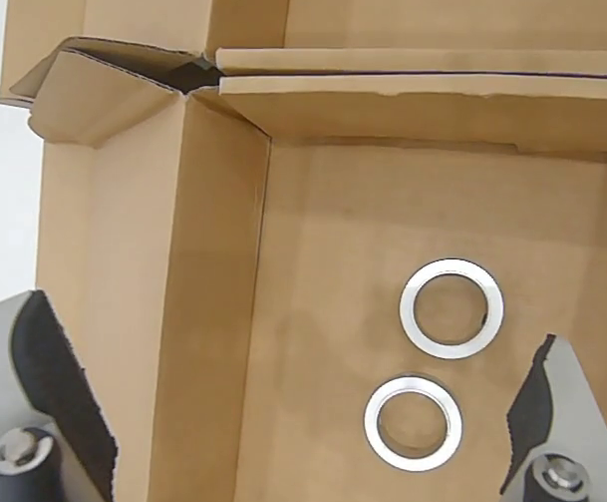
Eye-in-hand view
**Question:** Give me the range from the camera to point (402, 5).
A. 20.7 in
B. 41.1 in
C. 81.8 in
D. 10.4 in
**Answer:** D

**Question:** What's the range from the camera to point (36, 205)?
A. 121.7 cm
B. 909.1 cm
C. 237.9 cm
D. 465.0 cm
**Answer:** A

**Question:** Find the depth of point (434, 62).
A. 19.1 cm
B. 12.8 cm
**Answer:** A

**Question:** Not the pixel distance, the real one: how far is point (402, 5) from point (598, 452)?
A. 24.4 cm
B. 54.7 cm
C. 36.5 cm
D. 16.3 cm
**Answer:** A

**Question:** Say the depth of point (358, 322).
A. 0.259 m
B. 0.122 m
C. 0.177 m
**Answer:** A

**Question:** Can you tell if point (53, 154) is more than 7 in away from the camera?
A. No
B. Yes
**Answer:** B

